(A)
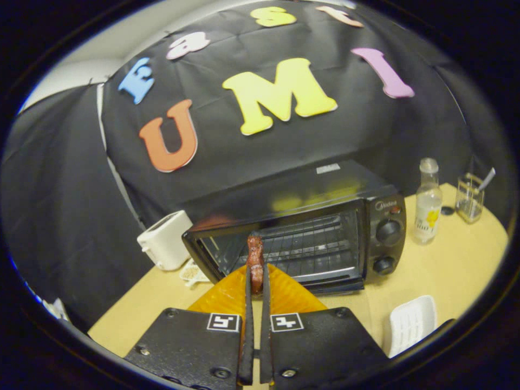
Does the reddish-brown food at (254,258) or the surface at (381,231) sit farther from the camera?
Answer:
the surface at (381,231)
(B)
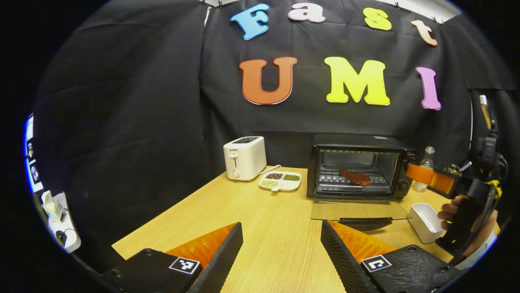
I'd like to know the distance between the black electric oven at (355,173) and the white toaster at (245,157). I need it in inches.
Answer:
roughly 15.0 inches
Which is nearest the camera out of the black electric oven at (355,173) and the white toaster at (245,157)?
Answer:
the black electric oven
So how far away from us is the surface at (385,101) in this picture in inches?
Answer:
roughly 24.5 inches
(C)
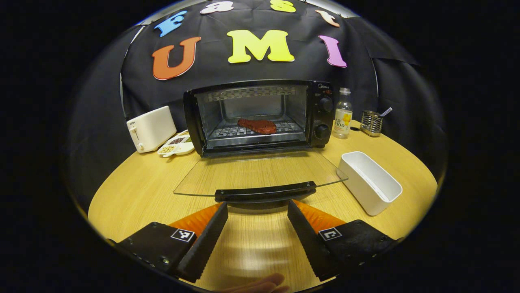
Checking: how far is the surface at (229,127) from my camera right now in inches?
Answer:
roughly 13.7 inches
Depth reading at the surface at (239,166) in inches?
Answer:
roughly 10.8 inches
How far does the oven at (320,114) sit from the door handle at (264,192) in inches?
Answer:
roughly 8.4 inches
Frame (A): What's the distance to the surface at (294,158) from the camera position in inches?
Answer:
roughly 22.2 inches
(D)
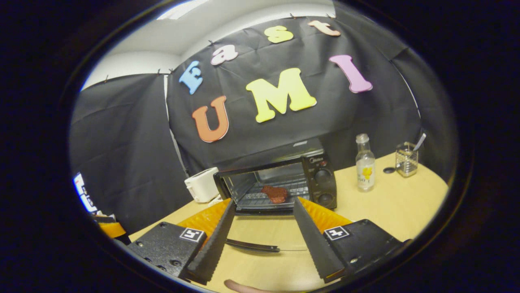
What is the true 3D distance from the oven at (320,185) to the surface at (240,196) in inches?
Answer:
roughly 11.3 inches
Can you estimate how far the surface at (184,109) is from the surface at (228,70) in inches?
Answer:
roughly 19.7 inches
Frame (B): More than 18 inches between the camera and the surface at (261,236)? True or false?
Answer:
false
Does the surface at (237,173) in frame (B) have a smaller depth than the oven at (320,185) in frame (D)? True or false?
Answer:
false
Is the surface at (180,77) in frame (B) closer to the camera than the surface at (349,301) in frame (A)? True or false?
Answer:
false
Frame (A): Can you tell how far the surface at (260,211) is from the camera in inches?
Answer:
roughly 10.3 inches
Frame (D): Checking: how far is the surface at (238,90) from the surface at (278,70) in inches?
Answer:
roughly 11.5 inches
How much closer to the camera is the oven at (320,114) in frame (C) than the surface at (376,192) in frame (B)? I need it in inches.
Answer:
5.6 inches
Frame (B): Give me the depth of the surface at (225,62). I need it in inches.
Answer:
roughly 30.6 inches
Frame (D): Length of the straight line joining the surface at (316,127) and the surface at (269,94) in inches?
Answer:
roughly 13.1 inches
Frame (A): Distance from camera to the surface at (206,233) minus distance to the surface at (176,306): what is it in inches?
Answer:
roughly -2.6 inches
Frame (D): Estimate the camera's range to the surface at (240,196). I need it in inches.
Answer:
roughly 17.3 inches
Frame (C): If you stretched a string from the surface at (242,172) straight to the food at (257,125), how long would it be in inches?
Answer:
roughly 5.2 inches
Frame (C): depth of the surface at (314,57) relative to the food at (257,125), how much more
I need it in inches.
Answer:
roughly 6.5 inches
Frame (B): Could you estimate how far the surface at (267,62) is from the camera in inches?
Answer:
roughly 29.5 inches
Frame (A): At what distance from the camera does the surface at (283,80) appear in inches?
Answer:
roughly 19.1 inches
